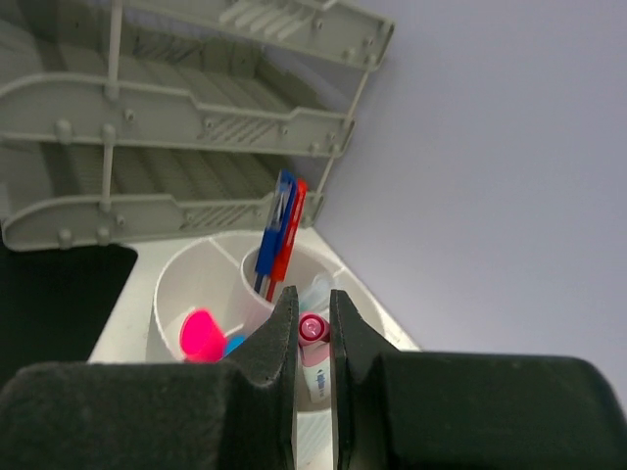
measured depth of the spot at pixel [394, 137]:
40.7 cm
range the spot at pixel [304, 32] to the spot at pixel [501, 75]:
17.2 cm
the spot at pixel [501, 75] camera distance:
32.0 cm
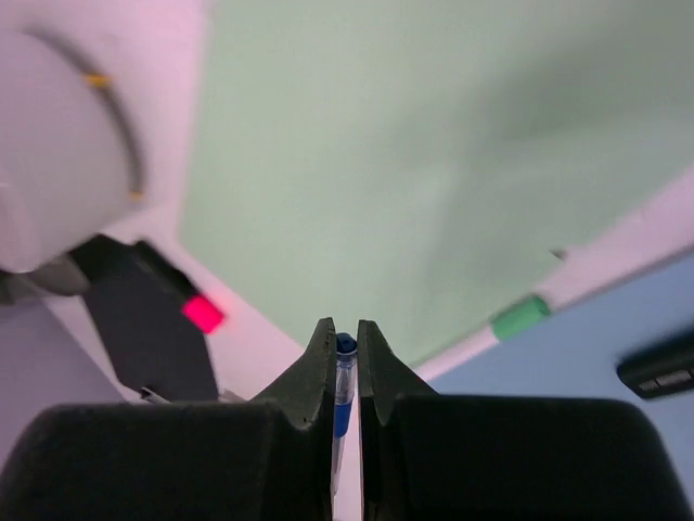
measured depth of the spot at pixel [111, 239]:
40.7 cm
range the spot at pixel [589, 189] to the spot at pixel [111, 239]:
40.4 cm
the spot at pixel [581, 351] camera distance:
22.2 cm
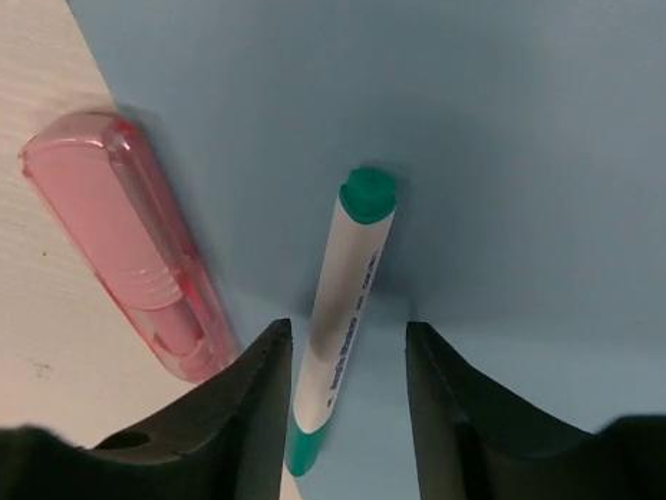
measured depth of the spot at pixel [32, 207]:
14.6 cm
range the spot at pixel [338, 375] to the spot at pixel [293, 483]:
8.1 cm
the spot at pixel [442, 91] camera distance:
11.2 cm
